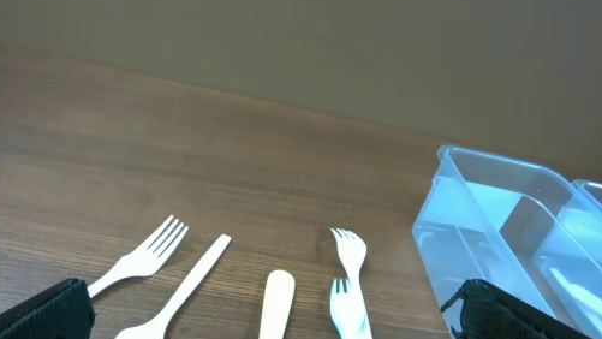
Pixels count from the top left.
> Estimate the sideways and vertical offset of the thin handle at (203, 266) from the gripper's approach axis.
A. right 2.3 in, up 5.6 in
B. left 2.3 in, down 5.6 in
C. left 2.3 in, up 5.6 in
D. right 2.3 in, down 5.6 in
B. left 2.3 in, down 5.6 in
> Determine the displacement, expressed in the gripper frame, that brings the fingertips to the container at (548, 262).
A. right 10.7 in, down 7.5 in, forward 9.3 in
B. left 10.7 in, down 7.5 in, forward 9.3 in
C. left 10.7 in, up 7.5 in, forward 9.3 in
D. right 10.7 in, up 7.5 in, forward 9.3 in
A. right 10.7 in, down 7.5 in, forward 9.3 in
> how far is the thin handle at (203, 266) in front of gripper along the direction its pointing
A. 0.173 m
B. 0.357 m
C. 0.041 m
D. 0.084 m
A. 0.173 m
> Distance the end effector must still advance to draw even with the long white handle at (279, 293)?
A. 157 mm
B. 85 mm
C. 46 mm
A. 157 mm
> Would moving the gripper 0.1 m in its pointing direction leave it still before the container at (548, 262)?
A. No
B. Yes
B. Yes
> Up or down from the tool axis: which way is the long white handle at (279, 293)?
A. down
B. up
A. down
